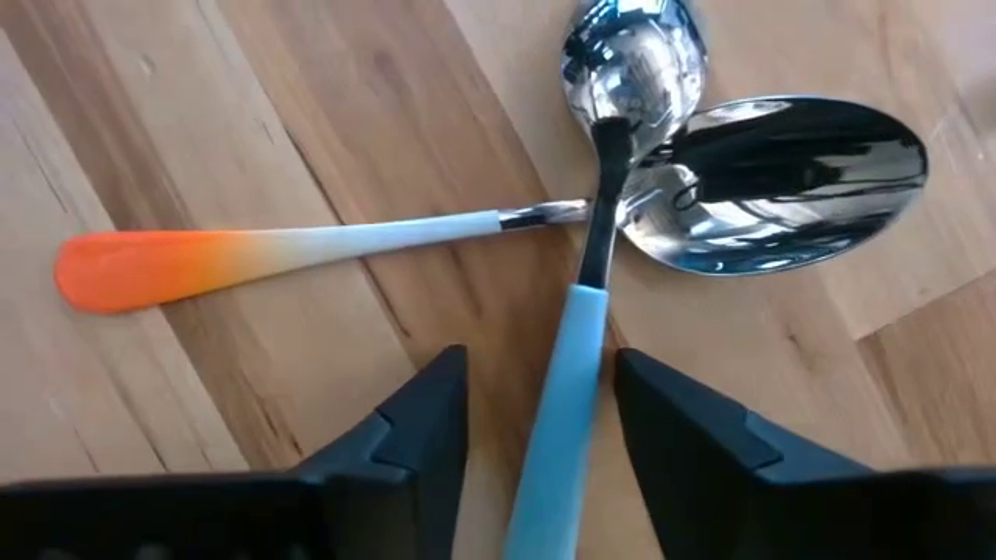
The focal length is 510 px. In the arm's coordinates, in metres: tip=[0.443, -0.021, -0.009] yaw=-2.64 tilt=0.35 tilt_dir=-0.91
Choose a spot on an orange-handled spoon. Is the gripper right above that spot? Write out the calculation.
Orange-handled spoon: at (296, 255)
Going straight down, the gripper lands at: (555, 367)
Gap right in the image ~ -0.053 m
Gap up in the image ~ 0.024 m
Image right, in the arm's axes = (cos(yaw), sin(yaw)) = (cos(-2.64), sin(-2.64)) = (-0.877, -0.481)
Image up, in the arm's axes = (-sin(yaw), cos(yaw)) = (0.481, -0.877)
Move = gap right * image right + gap up * image up = -0.053 * (-0.877, -0.481) + 0.024 * (0.481, -0.877) = (0.058, 0.004) m
Target = tip + move = (0.443, -0.021) + (0.058, 0.004) = (0.501, -0.017) m
Distance to move = sqrt(0.058**2 + 0.004**2) = 0.058 m
Lined up (within 0.02 m)? 0.058 >= 0.02, so no
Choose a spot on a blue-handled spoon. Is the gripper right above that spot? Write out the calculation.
Blue-handled spoon: at (579, 349)
Going straight down, the gripper lands at: (555, 367)
Gap right in the image ~ 0.003 m
Gap up in the image ~ 0.006 m
Image right, in the arm's axes = (cos(yaw), sin(yaw)) = (cos(-2.64), sin(-2.64)) = (-0.877, -0.481)
Image up, in the arm's axes = (-sin(yaw), cos(yaw)) = (0.481, -0.877)
Move = gap right * image right + gap up * image up = 0.003 * (-0.877, -0.481) + 0.006 * (0.481, -0.877) = (0.000, -0.007) m
Target = tip + move = (0.443, -0.021) + (0.000, -0.007) = (0.443, -0.028) m
Distance to move = sqrt(0.000**2 + (-0.007)**2) = 0.007 m
Lined up (within 0.02 m)? 0.007 < 0.02, so yes
